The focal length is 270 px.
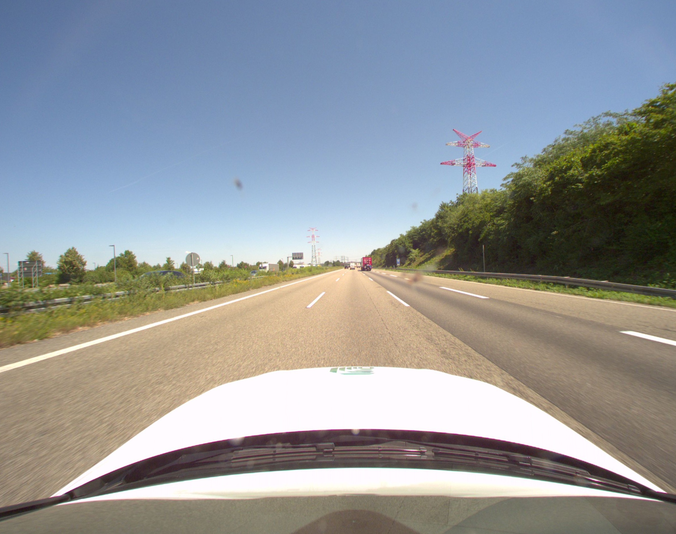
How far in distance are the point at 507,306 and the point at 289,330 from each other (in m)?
7.43

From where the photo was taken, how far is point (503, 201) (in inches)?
1083

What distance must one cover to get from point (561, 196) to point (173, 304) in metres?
24.2

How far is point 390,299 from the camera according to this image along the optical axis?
11.9m

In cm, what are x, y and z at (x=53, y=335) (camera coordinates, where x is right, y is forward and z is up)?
(-660, 662, -157)

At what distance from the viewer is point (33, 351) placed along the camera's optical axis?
5.45m

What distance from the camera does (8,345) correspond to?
229 inches

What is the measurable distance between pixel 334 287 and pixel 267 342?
548 inches

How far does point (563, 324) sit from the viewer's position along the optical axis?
624 centimetres

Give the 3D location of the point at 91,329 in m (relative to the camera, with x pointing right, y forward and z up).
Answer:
(-6.34, 7.32, -1.59)

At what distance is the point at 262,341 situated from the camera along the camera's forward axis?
5711 millimetres

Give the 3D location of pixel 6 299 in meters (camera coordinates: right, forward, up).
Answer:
(-8.02, 6.93, -0.79)

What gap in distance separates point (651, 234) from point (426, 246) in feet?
213

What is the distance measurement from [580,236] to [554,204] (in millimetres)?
4968

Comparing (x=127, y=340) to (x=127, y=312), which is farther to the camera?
(x=127, y=312)

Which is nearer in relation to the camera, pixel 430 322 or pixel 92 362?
pixel 92 362

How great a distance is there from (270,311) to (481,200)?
41887 mm

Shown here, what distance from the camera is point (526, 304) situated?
9432mm

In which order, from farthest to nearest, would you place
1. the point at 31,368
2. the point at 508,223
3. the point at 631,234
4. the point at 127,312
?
the point at 508,223 > the point at 631,234 > the point at 127,312 > the point at 31,368

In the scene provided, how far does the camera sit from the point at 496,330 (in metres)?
5.93

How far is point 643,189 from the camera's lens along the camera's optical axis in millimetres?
13501

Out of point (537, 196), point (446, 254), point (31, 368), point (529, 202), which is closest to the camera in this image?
point (31, 368)

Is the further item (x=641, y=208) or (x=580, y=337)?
(x=641, y=208)
